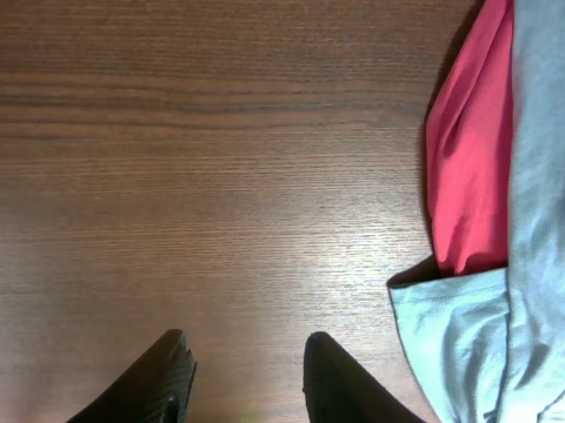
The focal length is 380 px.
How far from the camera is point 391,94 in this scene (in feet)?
0.776

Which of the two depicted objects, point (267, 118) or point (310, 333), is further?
point (310, 333)

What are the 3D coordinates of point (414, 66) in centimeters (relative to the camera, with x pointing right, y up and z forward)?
(7.7, 8.6, 23.2)

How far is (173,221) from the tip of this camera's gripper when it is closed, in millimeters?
165

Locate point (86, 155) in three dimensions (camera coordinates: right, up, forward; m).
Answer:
(-0.118, 0.034, 0.218)

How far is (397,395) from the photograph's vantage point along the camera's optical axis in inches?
13.75

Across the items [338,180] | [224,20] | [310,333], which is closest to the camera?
[224,20]

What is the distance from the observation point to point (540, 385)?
31.2 centimetres

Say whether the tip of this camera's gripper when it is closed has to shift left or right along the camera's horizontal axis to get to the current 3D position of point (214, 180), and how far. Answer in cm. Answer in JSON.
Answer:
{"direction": "left", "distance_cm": 3.3}

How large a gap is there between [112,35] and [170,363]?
0.613 ft

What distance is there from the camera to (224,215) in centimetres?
25.0

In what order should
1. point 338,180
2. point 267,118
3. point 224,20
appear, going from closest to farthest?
1. point 224,20
2. point 267,118
3. point 338,180

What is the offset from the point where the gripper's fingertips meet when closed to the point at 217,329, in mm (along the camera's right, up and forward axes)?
(-40, -55, 193)

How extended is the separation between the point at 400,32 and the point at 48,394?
1.184 feet

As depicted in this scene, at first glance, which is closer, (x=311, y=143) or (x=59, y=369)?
(x=311, y=143)

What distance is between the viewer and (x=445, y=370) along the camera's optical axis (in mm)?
330

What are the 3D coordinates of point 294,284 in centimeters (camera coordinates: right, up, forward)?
(0.8, -5.4, 28.2)

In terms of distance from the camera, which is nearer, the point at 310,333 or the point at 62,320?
the point at 62,320

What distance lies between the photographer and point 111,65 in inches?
7.93

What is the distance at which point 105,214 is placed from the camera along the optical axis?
235 millimetres

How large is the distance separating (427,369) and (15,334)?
1.068 feet

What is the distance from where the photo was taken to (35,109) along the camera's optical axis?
0.666 feet

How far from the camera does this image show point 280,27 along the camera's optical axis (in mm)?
210

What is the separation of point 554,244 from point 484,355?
10.1 centimetres

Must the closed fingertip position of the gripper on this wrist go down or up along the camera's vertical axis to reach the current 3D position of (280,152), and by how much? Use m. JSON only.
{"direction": "up", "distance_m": 0.072}

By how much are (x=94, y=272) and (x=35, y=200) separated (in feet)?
0.200

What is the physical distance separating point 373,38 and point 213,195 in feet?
0.433
